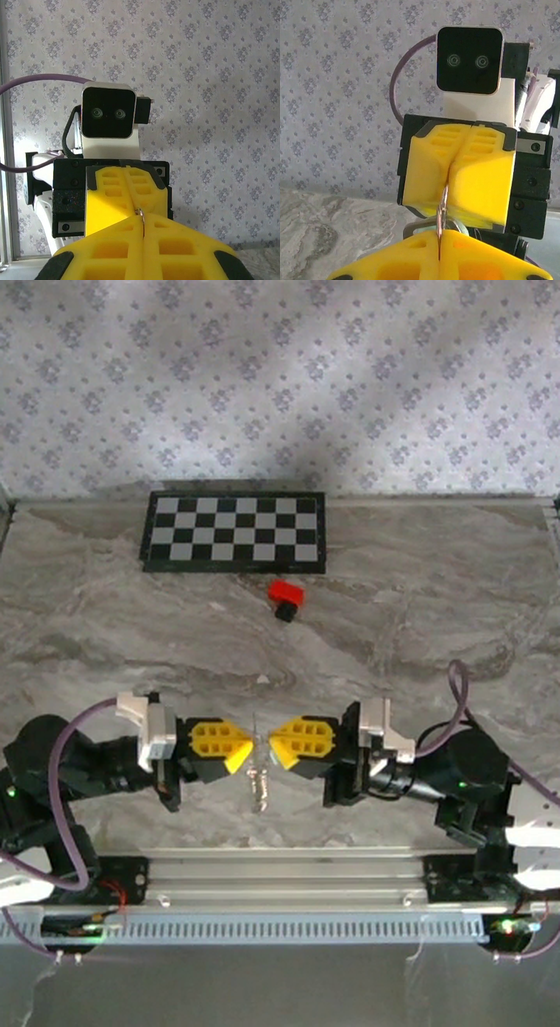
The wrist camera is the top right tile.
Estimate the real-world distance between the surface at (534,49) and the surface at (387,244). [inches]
About 22.4in.
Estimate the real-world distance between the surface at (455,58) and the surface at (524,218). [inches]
About 4.3in.
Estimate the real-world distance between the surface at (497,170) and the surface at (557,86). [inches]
About 16.0in.
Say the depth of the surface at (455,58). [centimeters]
Somewhere near 18.0cm.
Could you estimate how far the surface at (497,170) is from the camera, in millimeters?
Somewhere near 114mm.
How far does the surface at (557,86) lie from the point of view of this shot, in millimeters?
About 454mm.
